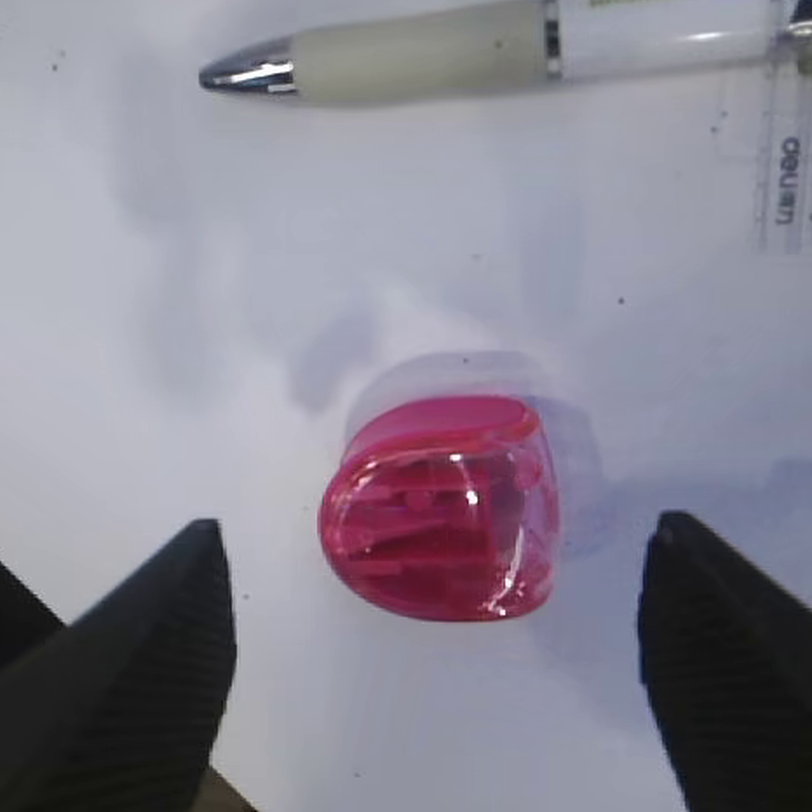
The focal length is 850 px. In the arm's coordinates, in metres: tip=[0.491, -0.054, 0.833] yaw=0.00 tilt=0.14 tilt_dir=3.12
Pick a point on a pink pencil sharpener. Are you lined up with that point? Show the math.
Pink pencil sharpener: at (446, 506)
Spot straight below the gripper: (446, 463)
Gap right in the image ≈ 0.000 m
Gap up in the image ≈ -0.007 m
Image right, in the arm's axes = (cos(yaw), sin(yaw)) = (cos(0.00), sin(0.00)) = (1.000, 0.000)
Image up, in the arm's axes = (-sin(yaw), cos(yaw)) = (0.000, 1.000)
Move = gap right × image right + gap up × image up = 0.000 × (1.000, 0.000) + (-0.007) × (0.000, 1.000) = (0.000, -0.007) m
Goal = tip + move = (0.491, -0.054) + (0.000, -0.007) = (0.491, -0.061) m
Distance to move = √(0.000² + (-0.007)²) = 0.007 m
Lined up (within 0.02 m)? 0.007 < 0.02, so yes
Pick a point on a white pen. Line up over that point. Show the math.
White pen: at (490, 46)
Spot straight below the gripper: (446, 463)
Gap right in the image ≈ 0.004 m
Gap up in the image ≈ 0.064 m
Image right, in the arm's axes = (cos(yaw), sin(yaw)) = (cos(0.00), sin(0.00)) = (1.000, 0.000)
Image up, in the arm's axes = (-sin(yaw), cos(yaw)) = (0.000, 1.000)
Move = gap right × image right + gap up × image up = 0.004 × (1.000, 0.000) + 0.064 × (0.000, 1.000) = (0.004, 0.064) m
Goal = tip + move = (0.491, -0.054) + (0.004, 0.064) = (0.495, 0.010) m
Distance to move = √(0.004² + 0.064²) = 0.064 m
Already lined up (within 0.02 m)? 0.064 ≥ 0.02, so no
